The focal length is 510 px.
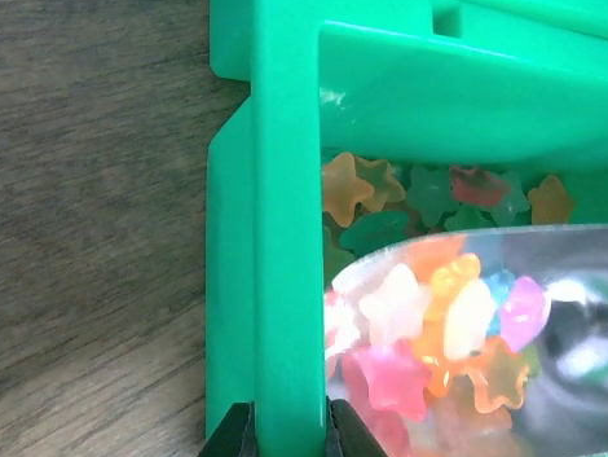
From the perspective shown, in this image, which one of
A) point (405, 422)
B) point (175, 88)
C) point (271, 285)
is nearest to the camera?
point (271, 285)

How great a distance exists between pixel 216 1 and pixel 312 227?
0.093 m

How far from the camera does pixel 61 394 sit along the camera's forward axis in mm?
131

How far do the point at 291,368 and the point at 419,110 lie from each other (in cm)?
7.6

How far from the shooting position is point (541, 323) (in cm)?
14.5

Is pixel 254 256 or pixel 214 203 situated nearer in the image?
pixel 254 256

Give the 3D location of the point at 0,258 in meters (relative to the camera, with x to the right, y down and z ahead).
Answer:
(-0.079, 0.008, 0.128)

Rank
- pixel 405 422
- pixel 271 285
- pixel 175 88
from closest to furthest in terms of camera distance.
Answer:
1. pixel 271 285
2. pixel 405 422
3. pixel 175 88

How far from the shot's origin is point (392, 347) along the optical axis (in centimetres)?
13.0

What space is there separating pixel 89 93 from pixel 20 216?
0.128ft

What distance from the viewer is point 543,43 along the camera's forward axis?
10.1 centimetres

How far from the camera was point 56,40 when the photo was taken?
138 mm

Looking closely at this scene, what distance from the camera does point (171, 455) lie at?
0.462 feet

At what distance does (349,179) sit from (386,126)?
0.87 inches

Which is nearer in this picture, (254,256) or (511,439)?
(254,256)

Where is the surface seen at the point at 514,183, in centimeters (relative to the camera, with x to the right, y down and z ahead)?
(7.7, -1.6, 18.7)

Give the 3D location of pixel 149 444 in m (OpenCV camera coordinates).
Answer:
(-0.044, 0.061, 0.139)

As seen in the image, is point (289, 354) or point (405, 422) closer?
point (289, 354)

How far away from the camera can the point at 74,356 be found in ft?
0.437

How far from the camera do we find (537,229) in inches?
5.65

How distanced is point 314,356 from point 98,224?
0.087 m

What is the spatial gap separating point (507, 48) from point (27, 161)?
0.389ft

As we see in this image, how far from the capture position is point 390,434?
0.126 metres
